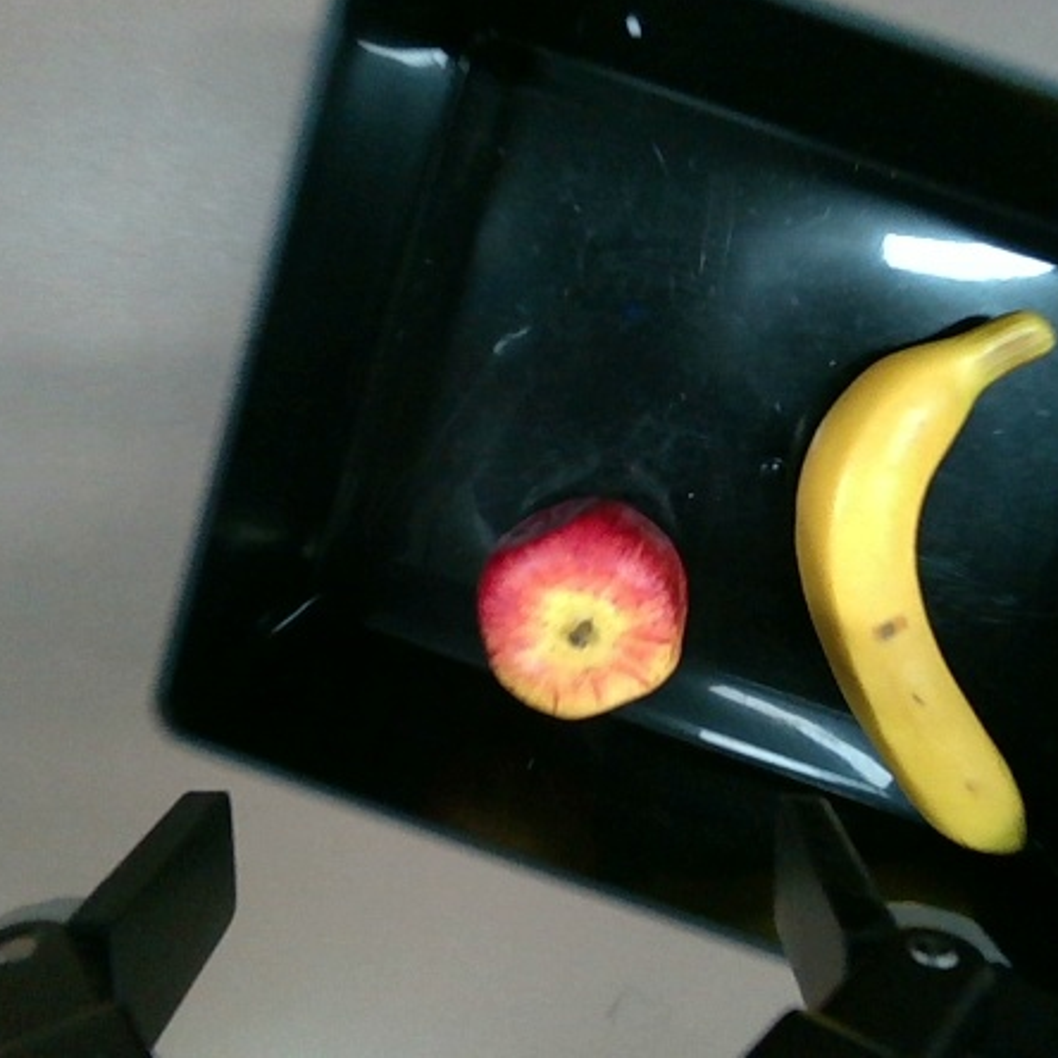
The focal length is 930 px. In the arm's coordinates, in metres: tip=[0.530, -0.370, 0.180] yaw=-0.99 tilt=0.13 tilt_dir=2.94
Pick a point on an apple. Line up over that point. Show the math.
Apple: pixel (584, 608)
Spot straight below the gripper: (567, 622)
Gap right in the image: about 0.006 m
Gap up in the image: about 0.004 m
Image right, in the arm's axes = (cos(yaw), sin(yaw)) = (cos(-0.99), sin(-0.99)) = (0.549, -0.836)
Image up, in the arm's axes = (-sin(yaw), cos(yaw)) = (0.836, 0.549)
Move = gap right * image right + gap up * image up = 0.006 * (0.549, -0.836) + 0.004 * (0.836, 0.549) = (0.007, -0.003) m
New position = tip + move = (0.530, -0.370) + (0.007, -0.003) = (0.537, -0.373) m
Length of the move = sqrt(0.007^2 + (-0.003)^2) = 0.008 m
Lined up before the move (within 0.02 m)? 0.008 < 0.02, so yes
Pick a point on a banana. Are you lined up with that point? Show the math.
Banana: pixel (892, 594)
Spot straight below the gripper: (567, 622)
Gap right in the image: about 0.105 m
Gap up in the image: about 0.003 m
Image right, in the arm's axes = (cos(yaw), sin(yaw)) = (cos(-0.99), sin(-0.99)) = (0.549, -0.836)
Image up, in the arm's axes = (-sin(yaw), cos(yaw)) = (0.836, 0.549)
Move = gap right * image right + gap up * image up = 0.105 * (0.549, -0.836) + 0.003 * (0.836, 0.549) = (0.060, -0.086) m
New position = tip + move = (0.530, -0.370) + (0.060, -0.086) = (0.590, -0.456) m
Length of the move = sqrt(0.060^2 + (-0.086)^2) = 0.105 m
Lined up (within 0.02 m)? 0.105 >= 0.02, so no
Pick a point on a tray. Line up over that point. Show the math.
Tray: pixel (580, 225)
Spot straight below the gripper: (567, 622)
Gap right in the image: about 0.002 m
Gap up in the image: about 0.125 m
Image right, in the arm's axes = (cos(yaw), sin(yaw)) = (cos(-0.99), sin(-0.99)) = (0.549, -0.836)
Image up, in the arm's axes = (-sin(yaw), cos(yaw)) = (0.836, 0.549)
Move = gap right * image right + gap up * image up = 0.002 * (0.549, -0.836) + 0.125 * (0.836, 0.549) = (0.106, 0.067) m
New position = tip + move = (0.530, -0.370) + (0.106, 0.067) = (0.636, -0.303) m
Length of the move = sqrt(0.106^2 + 0.067^2) = 0.125 m
Lined up before the move (within 0.02 m)? 0.125 >= 0.02, so no
